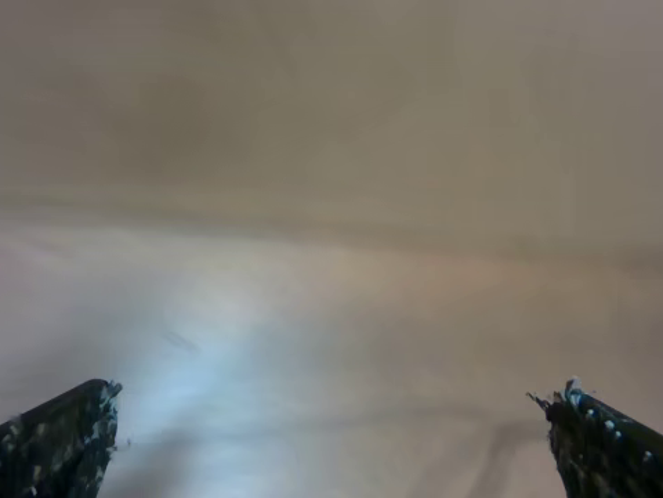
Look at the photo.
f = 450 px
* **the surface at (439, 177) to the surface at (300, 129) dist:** 12.2 centimeters
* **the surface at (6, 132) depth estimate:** 25.3 centimeters
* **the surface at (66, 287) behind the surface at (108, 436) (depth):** 24.7 centimeters
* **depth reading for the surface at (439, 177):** 34.0 centimeters
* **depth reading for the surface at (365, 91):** 25.1 centimeters
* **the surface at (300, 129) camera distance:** 27.5 centimeters
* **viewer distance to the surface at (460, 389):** 43.7 centimeters
